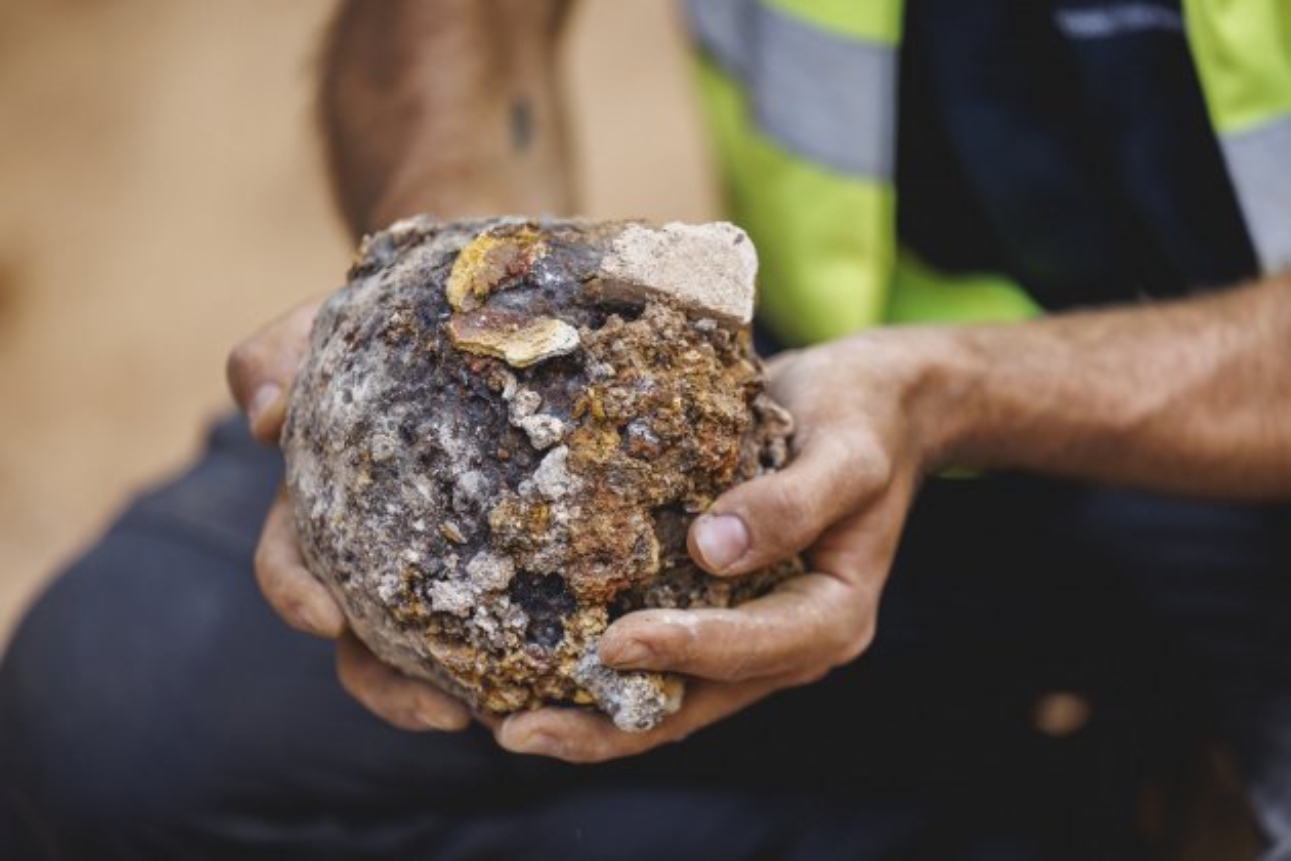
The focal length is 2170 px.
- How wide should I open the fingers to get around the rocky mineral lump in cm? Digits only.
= 19.0
